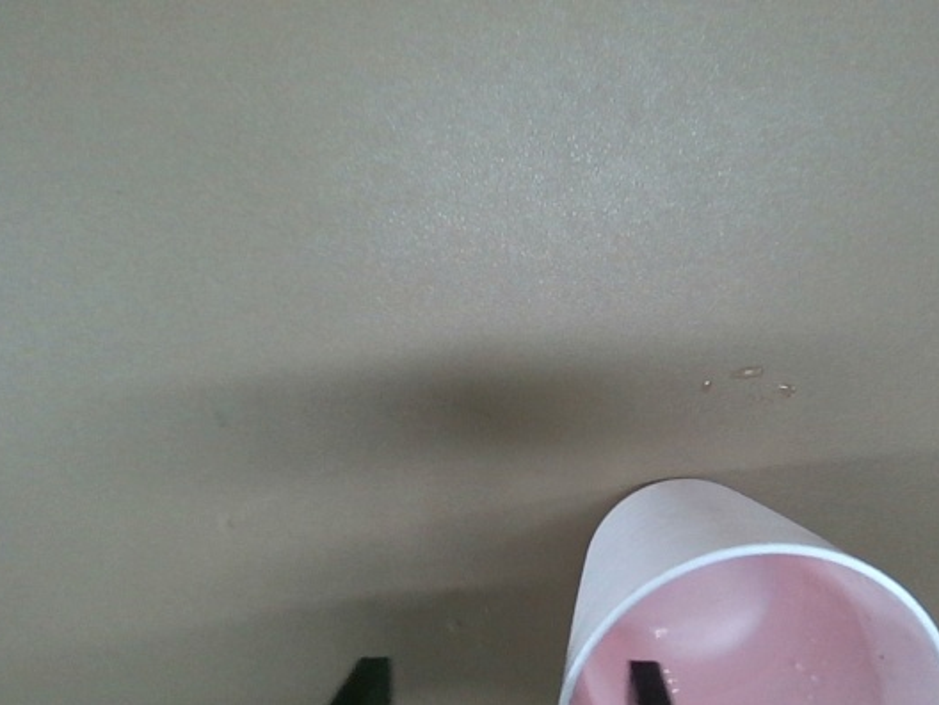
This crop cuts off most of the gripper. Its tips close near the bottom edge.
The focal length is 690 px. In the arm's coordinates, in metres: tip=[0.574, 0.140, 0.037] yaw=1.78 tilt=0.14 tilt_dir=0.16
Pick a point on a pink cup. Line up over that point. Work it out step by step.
Pink cup: pixel (797, 654)
Where the gripper would land: (517, 609)
Gap right in the picture ≈ 0.072 m
Gap up in the picture ≈ 0.003 m
Picture right, in the arm's axes = (cos(yaw), sin(yaw)) = (cos(1.78), sin(1.78)) = (-0.208, 0.978)
Picture up, in the arm's axes = (-sin(yaw), cos(yaw)) = (-0.978, -0.208)
Move = gap right × picture right + gap up × picture up = 0.072 × (-0.208, 0.978) + 0.003 × (-0.978, -0.208) = (-0.018, 0.070) m
Target = tip + move = (0.574, 0.140) + (-0.018, 0.070) = (0.556, 0.210) m
Distance to move = √((-0.018)² + 0.070²) = 0.072 m
Lined up before moving (within 0.02 m)? 0.072 ≥ 0.02, so no
